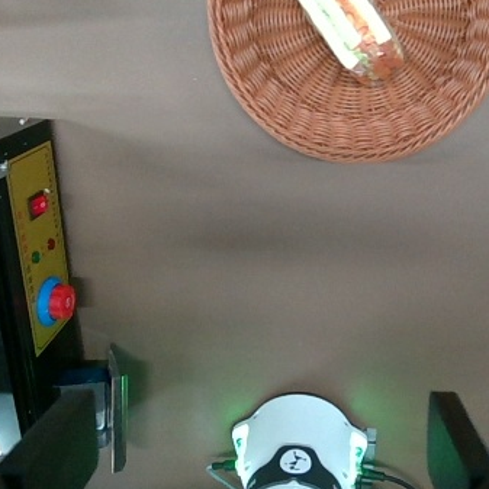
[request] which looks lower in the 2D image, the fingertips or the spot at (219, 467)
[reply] In the 2D image, the spot at (219, 467) appears lower than the fingertips.
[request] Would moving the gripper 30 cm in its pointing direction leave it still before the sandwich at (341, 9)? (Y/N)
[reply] Y
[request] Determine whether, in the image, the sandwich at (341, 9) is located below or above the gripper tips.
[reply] The sandwich at (341, 9) appears above the gripper tips in the image.
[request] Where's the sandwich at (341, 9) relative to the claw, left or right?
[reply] Right for the sandwich at (341, 9).
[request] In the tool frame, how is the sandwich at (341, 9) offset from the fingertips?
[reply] Move the gripper 4.3 cm right, 17.9 cm up and 36.6 cm forward.
